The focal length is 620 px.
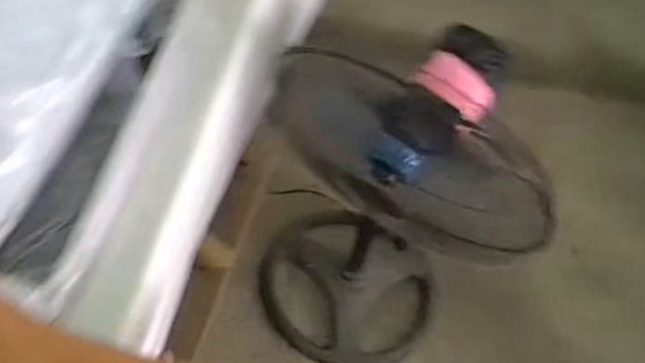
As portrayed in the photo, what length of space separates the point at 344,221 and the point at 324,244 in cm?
7.2

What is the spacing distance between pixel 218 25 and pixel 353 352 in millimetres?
947

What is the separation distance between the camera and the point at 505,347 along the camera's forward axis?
1509 mm

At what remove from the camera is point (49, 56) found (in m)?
0.602

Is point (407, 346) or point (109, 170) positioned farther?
point (407, 346)

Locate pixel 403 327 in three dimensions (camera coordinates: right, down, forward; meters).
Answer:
(0.187, 0.346, 1.505)

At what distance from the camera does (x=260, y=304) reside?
147.3cm

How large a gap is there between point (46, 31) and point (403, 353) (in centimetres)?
113.4

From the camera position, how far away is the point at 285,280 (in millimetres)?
1505

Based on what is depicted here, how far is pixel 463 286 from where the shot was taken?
5.059 ft

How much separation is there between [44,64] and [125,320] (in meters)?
0.270

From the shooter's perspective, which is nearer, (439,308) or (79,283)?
(79,283)

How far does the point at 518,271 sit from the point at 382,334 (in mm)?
343

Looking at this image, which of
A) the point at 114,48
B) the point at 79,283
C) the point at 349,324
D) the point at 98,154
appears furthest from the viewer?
the point at 349,324

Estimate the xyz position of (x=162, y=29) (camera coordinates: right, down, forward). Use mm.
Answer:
(-173, -163, 660)

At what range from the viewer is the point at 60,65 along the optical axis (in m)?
0.598

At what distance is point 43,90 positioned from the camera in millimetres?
578

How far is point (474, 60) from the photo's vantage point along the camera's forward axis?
2.811ft

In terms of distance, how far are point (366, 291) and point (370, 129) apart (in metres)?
0.646

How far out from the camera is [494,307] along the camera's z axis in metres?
1.516

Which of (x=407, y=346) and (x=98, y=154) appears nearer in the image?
(x=98, y=154)

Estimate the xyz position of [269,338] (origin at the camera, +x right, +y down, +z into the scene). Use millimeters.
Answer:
(-125, 368, 1448)

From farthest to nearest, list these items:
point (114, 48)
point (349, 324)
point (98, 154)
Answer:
point (349, 324) → point (114, 48) → point (98, 154)
